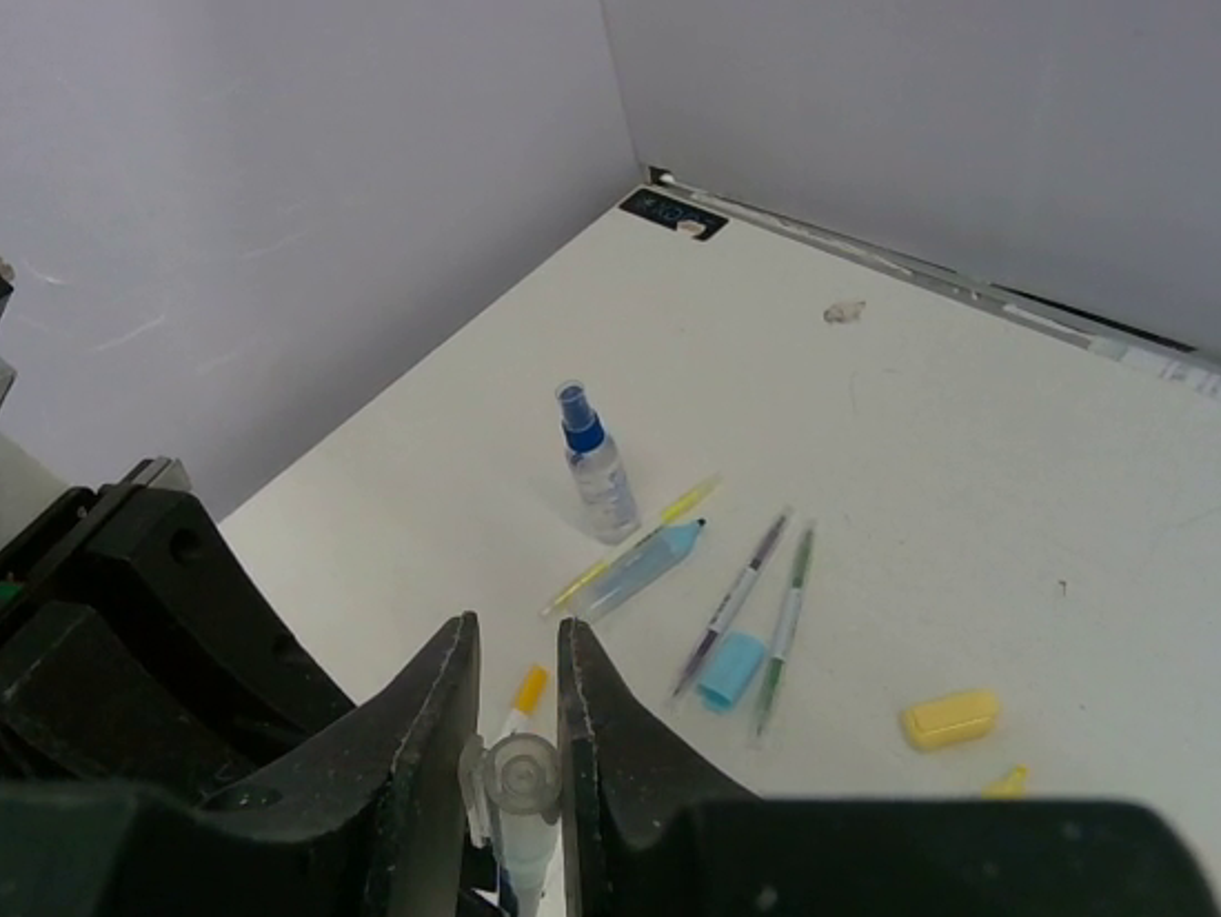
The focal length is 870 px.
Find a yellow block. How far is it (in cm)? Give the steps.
Position in the image: (951, 720)
Opposite edges: (907, 731), (997, 708)
Span in the image = sqrt((997 - 907)^2 + (731 - 708)^2) = 93 px
Actual span: about 4.6 cm
Depth = focal length * actual span / span in the image = 870 * 4.6 / 93 = 43.0 cm
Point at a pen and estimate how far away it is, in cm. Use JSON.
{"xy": [749, 576], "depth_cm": 53.6}
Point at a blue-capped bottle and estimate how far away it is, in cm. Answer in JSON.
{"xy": [591, 454], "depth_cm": 51.6}
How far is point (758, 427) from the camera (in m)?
0.607
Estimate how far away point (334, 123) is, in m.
0.644
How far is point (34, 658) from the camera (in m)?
0.145
